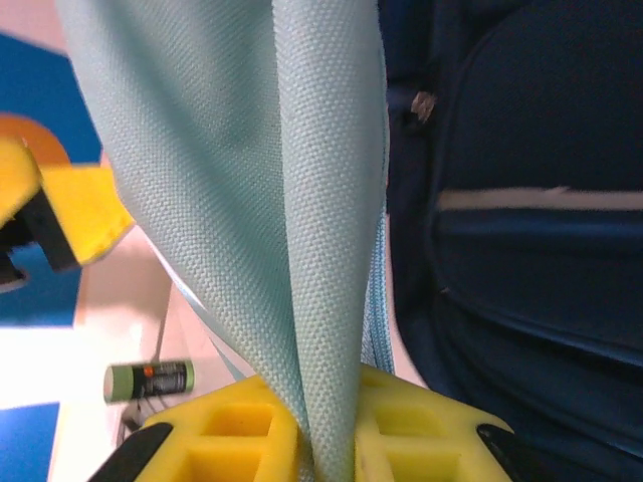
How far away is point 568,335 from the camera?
0.136 meters

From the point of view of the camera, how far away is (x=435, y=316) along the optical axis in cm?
20.7

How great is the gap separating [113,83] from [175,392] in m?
0.559

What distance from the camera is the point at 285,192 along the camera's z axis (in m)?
0.066

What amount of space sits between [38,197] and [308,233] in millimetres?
216

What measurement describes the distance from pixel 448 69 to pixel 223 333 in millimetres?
216

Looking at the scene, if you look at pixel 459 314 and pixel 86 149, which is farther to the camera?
pixel 86 149

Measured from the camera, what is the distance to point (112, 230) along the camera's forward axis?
21.9 centimetres

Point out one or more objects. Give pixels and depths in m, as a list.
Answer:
- small green tube (149,380): 0.525 m

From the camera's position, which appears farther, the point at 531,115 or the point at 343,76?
the point at 531,115

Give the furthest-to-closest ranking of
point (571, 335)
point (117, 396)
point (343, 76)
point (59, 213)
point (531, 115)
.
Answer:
point (117, 396) > point (59, 213) > point (531, 115) > point (571, 335) > point (343, 76)

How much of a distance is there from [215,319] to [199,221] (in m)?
0.018

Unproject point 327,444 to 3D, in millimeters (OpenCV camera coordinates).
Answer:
(1, 32, 62)

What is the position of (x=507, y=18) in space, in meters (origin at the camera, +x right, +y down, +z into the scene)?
(0.094, -0.112, 0.196)

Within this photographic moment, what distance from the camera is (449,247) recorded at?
19.1 centimetres

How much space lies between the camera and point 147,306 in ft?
2.282

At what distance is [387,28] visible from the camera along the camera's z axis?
27.2 cm

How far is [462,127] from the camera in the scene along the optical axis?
7.97 inches
